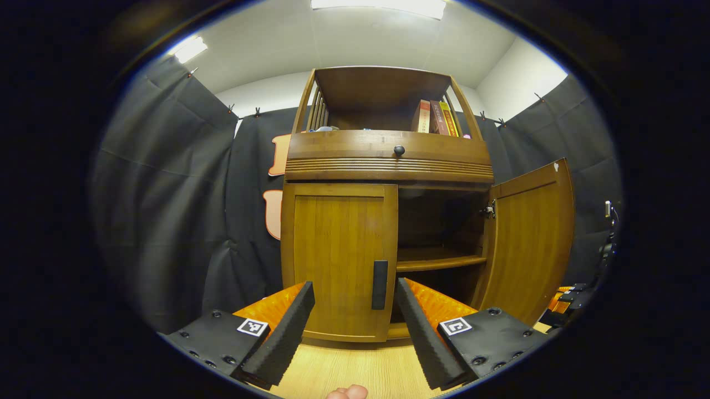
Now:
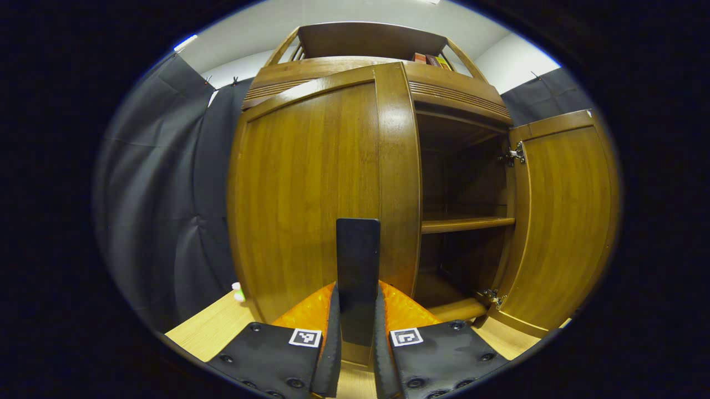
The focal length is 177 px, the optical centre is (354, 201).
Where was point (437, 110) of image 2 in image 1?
[428, 183]
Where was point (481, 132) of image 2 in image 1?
[465, 192]
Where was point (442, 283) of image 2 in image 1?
hidden
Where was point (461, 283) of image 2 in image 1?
hidden
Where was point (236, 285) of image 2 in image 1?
hidden
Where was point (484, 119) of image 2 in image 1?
[468, 183]
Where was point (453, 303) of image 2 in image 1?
hidden
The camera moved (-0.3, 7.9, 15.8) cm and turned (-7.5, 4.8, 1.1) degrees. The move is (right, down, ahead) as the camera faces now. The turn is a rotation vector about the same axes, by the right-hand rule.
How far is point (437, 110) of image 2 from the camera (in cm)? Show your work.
Match in image 1: (428, 183)
Lens distortion: too large to triangulate
Depth ≈ 25.4 cm
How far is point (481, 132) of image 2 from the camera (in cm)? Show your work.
Match in image 1: (465, 192)
Lens distortion: too large to triangulate
Depth ≈ 28.5 cm
